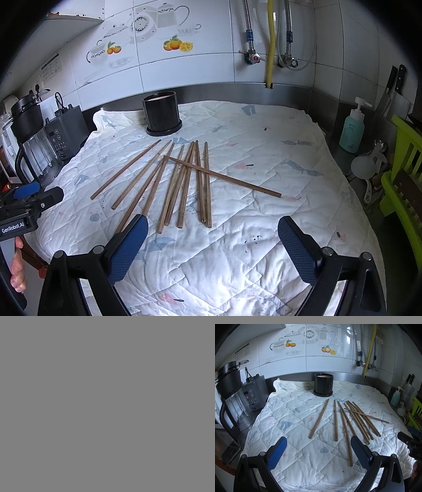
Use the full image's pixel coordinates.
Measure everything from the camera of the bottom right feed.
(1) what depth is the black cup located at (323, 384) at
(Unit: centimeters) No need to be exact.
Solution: ~38 cm
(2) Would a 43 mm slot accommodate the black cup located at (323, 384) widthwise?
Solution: No
